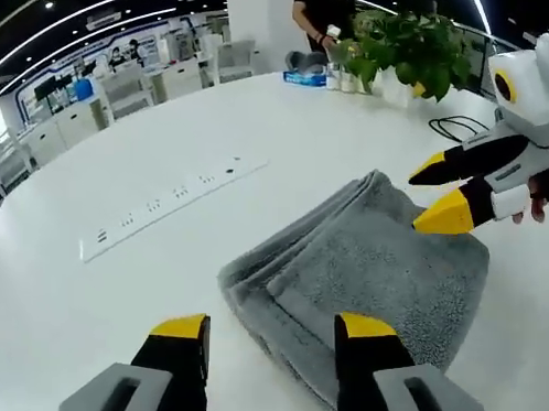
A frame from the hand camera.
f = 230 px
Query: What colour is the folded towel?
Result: Dark grey
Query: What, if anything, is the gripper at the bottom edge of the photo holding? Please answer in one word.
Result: Nothing
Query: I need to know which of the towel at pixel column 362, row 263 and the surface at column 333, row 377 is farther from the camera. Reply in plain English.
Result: The towel at pixel column 362, row 263 is deeper.
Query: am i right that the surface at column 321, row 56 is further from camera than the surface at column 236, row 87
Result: no
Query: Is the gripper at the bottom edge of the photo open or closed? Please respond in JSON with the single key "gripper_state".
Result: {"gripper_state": "open"}
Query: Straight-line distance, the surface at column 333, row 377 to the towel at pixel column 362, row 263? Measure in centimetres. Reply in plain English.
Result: That's roughly 8.4 cm.
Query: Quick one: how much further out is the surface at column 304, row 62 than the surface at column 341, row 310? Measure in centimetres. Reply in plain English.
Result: Around 53.1 cm, I think.
